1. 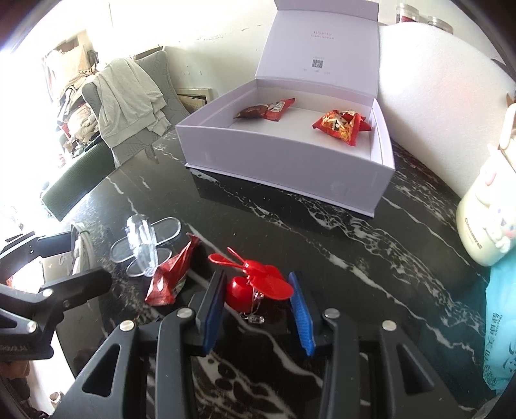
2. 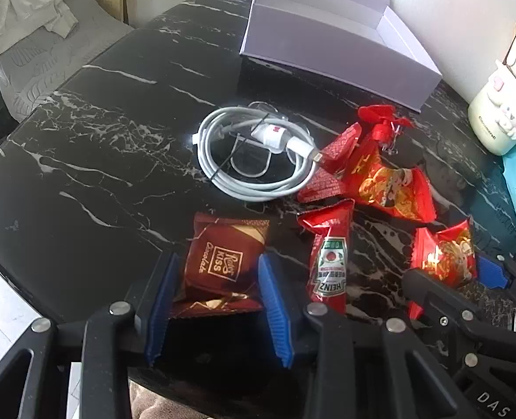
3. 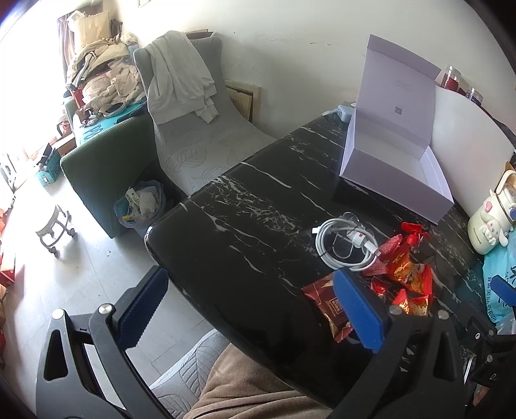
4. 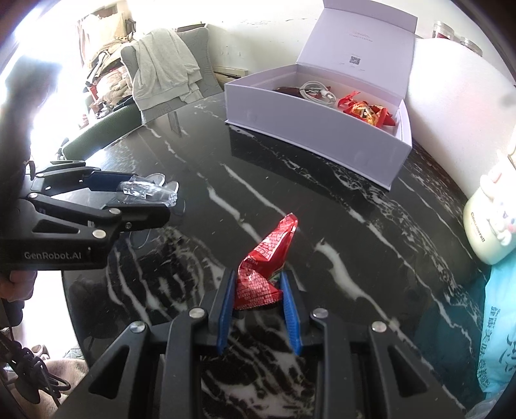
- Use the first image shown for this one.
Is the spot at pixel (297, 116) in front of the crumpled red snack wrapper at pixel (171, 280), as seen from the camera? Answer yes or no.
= No.
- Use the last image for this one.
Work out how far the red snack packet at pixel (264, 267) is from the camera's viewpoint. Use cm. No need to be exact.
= 12
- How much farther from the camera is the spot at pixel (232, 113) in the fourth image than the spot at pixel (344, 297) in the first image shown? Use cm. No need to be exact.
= 10
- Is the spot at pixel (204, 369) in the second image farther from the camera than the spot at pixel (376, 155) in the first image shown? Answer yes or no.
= No.
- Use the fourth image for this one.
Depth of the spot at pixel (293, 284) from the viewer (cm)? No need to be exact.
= 10
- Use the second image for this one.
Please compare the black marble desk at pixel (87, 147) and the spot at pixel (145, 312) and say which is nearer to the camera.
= spot at pixel (145, 312)
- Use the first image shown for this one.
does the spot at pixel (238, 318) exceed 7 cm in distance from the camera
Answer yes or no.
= Yes.
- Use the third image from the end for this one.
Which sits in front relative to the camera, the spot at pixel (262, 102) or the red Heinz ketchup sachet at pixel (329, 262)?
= red Heinz ketchup sachet at pixel (329, 262)
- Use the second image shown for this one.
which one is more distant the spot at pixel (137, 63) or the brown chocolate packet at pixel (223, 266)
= spot at pixel (137, 63)
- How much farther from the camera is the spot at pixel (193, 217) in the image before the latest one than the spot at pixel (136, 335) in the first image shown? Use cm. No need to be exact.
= 19
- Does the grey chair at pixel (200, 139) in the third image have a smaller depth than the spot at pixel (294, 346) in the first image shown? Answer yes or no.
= No.
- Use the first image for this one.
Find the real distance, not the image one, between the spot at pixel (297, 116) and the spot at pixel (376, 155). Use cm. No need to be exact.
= 16
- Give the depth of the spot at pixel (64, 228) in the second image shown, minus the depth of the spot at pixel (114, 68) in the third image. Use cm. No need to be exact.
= -138
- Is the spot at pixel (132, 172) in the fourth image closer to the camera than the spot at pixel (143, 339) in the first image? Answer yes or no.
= No.
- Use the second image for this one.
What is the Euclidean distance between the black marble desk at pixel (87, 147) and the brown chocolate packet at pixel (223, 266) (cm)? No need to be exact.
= 14
